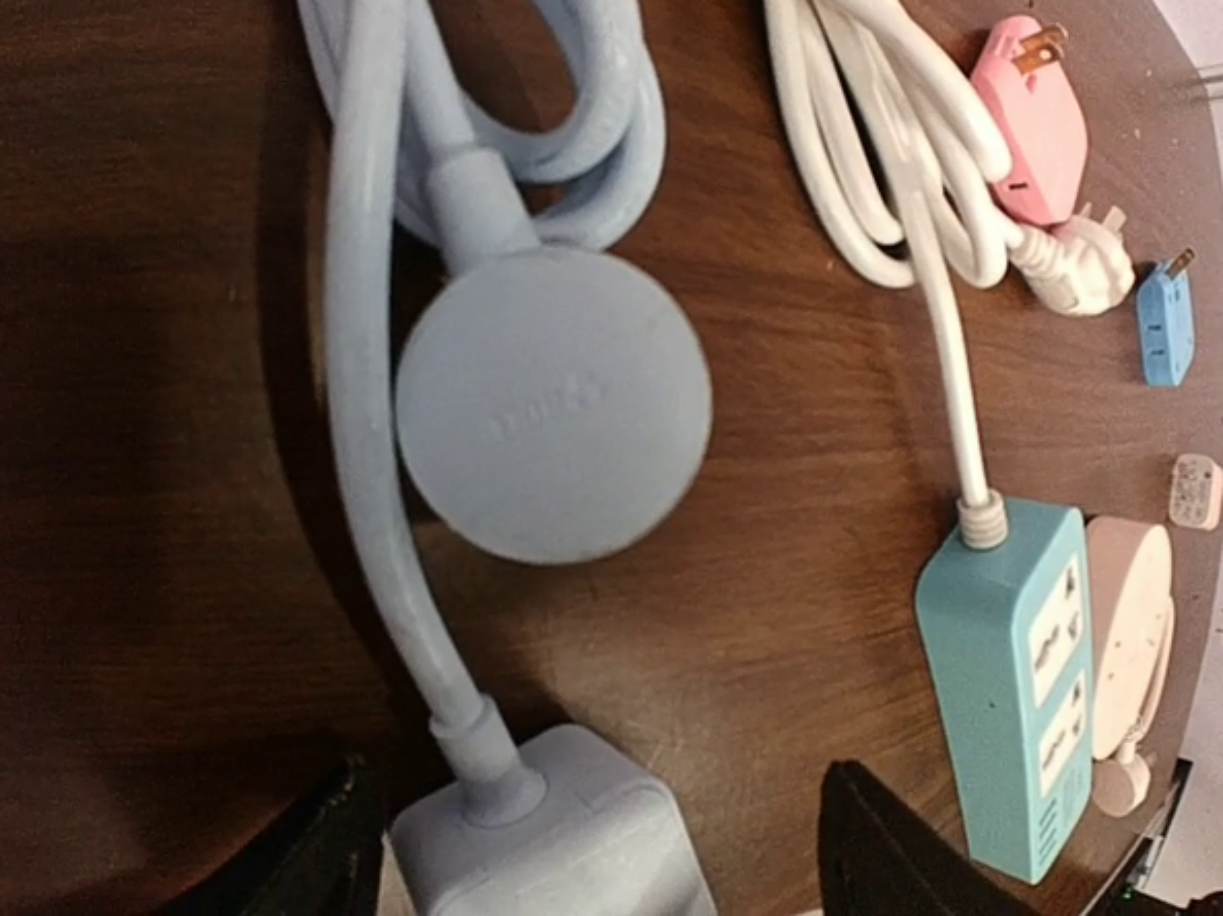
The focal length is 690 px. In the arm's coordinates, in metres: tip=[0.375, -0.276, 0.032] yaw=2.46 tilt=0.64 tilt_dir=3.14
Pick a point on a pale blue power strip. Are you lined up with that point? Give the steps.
Pale blue power strip: pixel (1003, 611)
Where the gripper would land if lowered vertically: (598, 797)
Gap right in the picture ≈ 0.113 m
Gap up in the picture ≈ 0.009 m
Picture right, in the arm's axes = (cos(yaw), sin(yaw)) = (cos(2.46), sin(2.46)) = (-0.777, 0.630)
Picture up, in the arm's axes = (-sin(yaw), cos(yaw)) = (-0.630, -0.777)
Move = gap right * picture right + gap up * picture up = 0.113 * (-0.777, 0.630) + 0.009 * (-0.630, -0.777) = (-0.093, 0.064) m
Target = tip + move = (0.375, -0.276) + (-0.093, 0.064) = (0.282, -0.212) m
Distance to move = sqrt((-0.093)^2 + 0.064^2) = 0.113 m
Lined up (within 0.02 m)? 0.113 >= 0.02, so no
